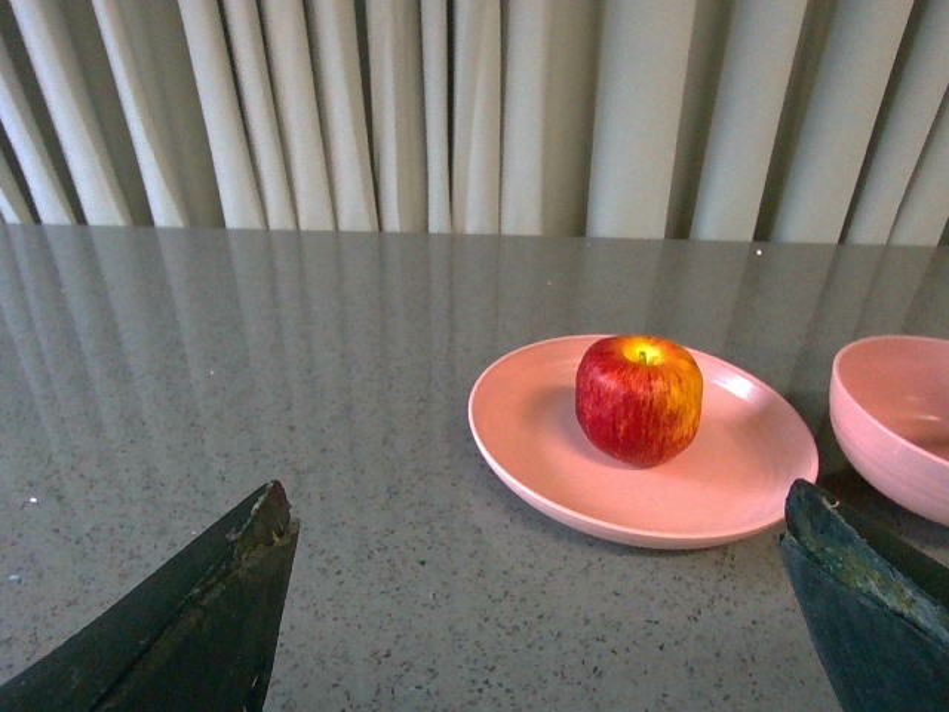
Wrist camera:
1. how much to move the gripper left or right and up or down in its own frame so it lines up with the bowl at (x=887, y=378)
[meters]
0.251 right, 0.122 down
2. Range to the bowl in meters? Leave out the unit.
0.368
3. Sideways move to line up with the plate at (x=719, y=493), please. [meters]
0.124 right
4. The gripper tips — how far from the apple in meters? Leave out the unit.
0.218
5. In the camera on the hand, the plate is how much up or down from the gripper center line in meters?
0.149 down
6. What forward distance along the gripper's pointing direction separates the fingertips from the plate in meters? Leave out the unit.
0.163
